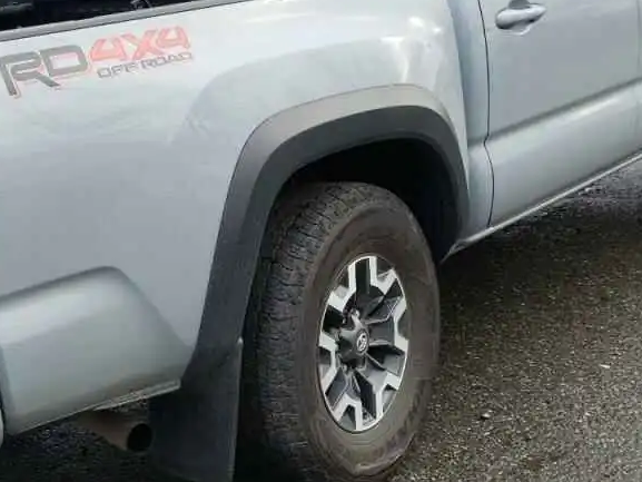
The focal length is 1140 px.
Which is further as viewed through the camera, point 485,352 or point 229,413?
point 485,352

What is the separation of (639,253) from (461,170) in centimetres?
213

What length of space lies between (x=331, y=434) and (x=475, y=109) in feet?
3.78

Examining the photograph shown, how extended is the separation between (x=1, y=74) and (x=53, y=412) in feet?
2.42

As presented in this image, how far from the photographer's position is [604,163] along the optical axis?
14.5ft

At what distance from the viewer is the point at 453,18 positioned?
11.5 ft

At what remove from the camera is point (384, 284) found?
10.8 feet

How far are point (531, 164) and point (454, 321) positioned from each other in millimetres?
935

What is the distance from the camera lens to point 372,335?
333cm

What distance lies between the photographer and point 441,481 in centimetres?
343

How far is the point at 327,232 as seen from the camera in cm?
303

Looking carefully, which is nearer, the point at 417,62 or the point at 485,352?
the point at 417,62

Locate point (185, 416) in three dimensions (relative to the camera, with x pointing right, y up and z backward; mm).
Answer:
(-336, -437, -2805)

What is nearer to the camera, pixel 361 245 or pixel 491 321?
pixel 361 245

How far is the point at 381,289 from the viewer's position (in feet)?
10.8

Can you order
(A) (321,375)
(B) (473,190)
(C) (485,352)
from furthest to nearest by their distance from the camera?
(C) (485,352) > (B) (473,190) > (A) (321,375)

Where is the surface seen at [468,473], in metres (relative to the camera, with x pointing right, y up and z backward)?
(0.44, -0.70, -3.47)

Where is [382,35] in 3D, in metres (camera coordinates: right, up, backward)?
(0.16, 0.56, -3.18)

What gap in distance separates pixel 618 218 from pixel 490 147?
240cm

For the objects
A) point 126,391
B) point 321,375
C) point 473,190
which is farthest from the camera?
point 473,190

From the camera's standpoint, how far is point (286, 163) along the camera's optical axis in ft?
9.29

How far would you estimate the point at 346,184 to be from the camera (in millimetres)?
3197

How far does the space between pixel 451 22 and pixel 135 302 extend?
1.46 metres
